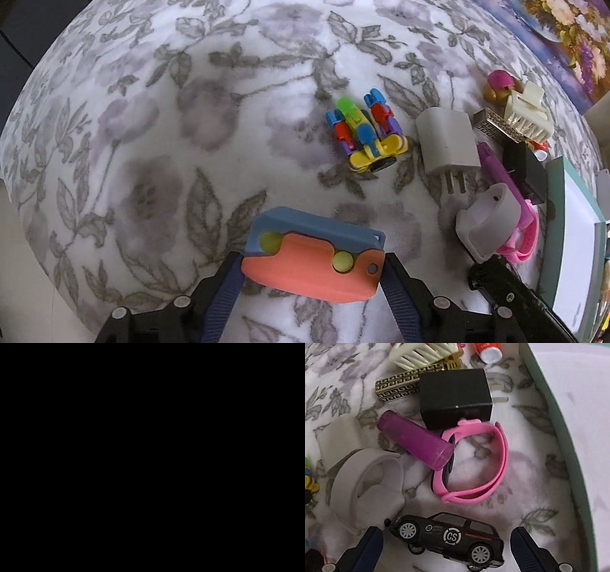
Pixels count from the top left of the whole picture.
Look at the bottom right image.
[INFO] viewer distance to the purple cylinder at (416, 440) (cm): 13.0
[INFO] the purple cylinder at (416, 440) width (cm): 2.0
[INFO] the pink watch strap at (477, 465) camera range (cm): 14.1
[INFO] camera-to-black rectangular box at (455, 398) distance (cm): 12.6
